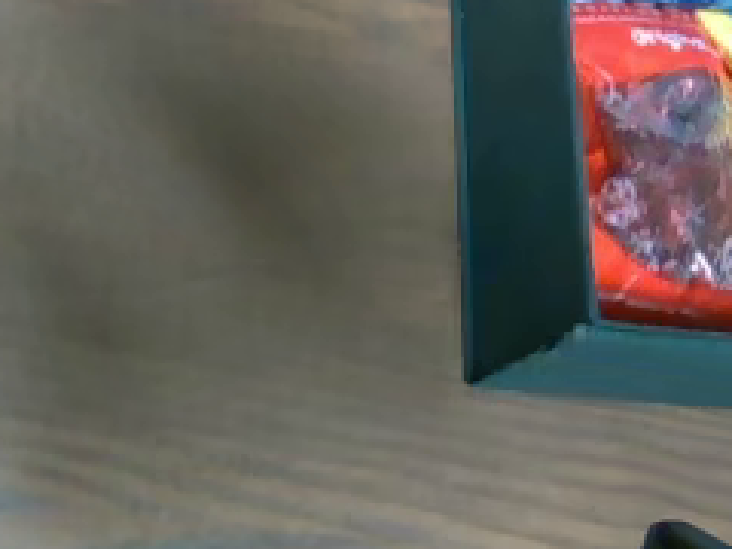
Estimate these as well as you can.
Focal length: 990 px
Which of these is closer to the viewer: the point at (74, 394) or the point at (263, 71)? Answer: The point at (74, 394).
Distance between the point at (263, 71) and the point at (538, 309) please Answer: Around 13.4 centimetres.
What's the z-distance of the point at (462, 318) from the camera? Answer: Around 35.3 centimetres.
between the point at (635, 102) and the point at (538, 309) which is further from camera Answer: The point at (635, 102).
